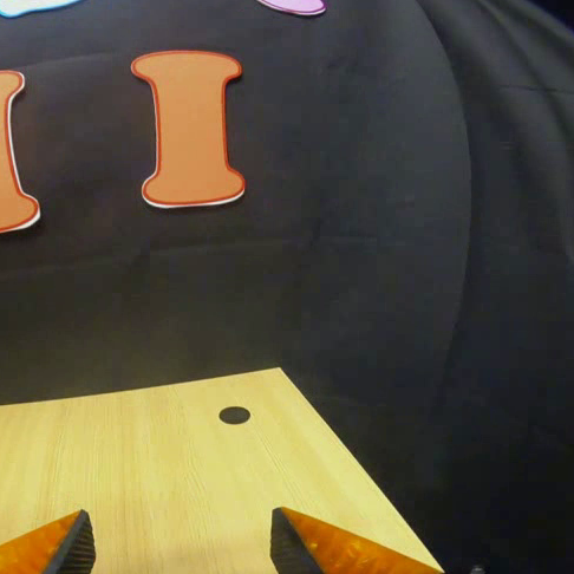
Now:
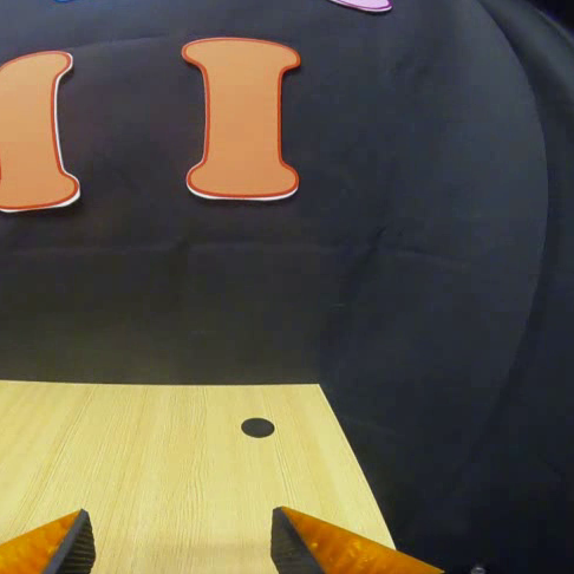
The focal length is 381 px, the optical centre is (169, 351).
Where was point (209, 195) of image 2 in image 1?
[164, 204]
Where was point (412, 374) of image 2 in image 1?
[365, 348]
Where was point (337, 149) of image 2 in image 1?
[277, 151]
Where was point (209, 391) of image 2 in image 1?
[181, 388]
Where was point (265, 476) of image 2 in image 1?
[254, 460]
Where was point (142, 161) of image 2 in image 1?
[97, 176]
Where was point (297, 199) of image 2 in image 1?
[244, 200]
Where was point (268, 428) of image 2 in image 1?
[244, 414]
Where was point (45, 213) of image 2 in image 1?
[6, 236]
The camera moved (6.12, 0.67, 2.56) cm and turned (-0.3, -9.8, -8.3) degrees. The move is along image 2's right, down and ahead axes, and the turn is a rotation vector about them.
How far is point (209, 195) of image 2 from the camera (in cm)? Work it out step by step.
Match in image 1: (164, 204)
Lens distortion: too large to triangulate
Depth ≈ 50.5 cm
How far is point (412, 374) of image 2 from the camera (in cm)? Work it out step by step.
Match in image 1: (365, 348)
Lens distortion: too large to triangulate
Depth ≈ 64.4 cm
